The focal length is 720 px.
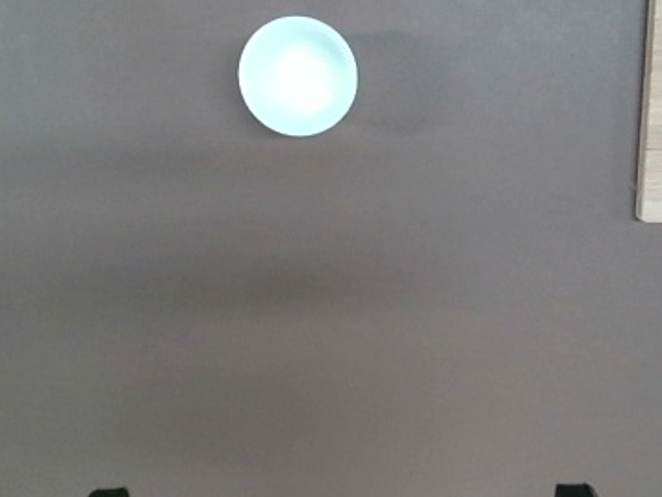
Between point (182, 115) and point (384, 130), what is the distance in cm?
15.6

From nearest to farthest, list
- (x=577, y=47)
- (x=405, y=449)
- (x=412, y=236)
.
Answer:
1. (x=577, y=47)
2. (x=412, y=236)
3. (x=405, y=449)

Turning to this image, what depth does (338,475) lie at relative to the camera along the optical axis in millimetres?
618

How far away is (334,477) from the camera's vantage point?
0.618 metres

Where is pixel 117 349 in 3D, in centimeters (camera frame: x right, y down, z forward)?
(-17.5, 8.4, 61.2)

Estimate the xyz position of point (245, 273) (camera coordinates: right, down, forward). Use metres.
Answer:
(-0.067, 0.020, 0.583)

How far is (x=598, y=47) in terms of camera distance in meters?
0.510

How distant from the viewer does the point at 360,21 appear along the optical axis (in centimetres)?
52.7

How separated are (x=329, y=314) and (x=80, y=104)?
252mm

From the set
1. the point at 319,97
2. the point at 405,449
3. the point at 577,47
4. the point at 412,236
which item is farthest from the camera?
the point at 405,449

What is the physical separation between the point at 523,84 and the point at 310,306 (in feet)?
0.789

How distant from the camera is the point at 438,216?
1.819 feet

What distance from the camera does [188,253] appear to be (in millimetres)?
585

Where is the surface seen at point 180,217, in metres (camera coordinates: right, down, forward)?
(-0.117, -0.024, 0.579)

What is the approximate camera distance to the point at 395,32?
0.526 meters

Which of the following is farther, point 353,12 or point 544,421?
point 544,421

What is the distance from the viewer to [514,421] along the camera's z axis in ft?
1.928

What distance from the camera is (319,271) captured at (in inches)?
22.69

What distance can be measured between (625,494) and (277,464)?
29.8 centimetres

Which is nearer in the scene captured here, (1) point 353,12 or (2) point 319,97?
(2) point 319,97

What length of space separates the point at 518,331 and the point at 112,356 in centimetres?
33.6

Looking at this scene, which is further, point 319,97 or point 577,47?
point 577,47

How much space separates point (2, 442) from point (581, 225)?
0.522 m
